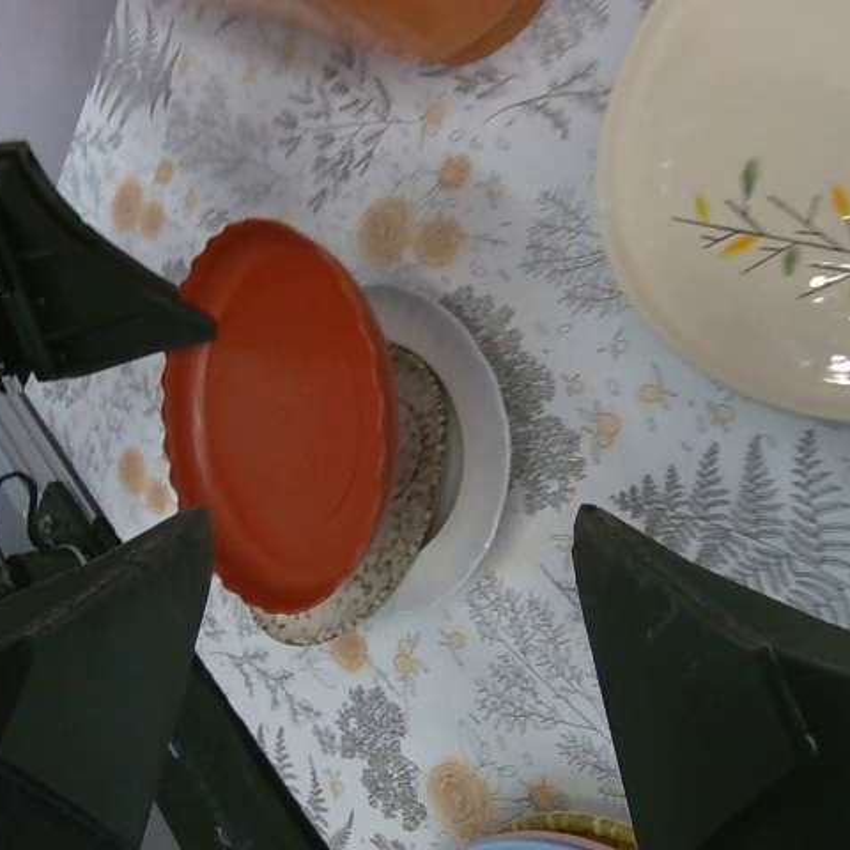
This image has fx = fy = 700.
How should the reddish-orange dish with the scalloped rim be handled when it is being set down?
It should be held securely and lowered gently so that it does not chip or fall.

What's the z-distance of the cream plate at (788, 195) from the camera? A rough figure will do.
26 centimetres.

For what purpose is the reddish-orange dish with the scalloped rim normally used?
Holding or serving food

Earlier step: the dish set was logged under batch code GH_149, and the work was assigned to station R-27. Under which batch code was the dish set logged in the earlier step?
GH_149

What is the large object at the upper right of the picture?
A cream plate with a branch design

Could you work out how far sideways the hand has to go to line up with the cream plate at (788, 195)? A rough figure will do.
Right: 15 centimetres.

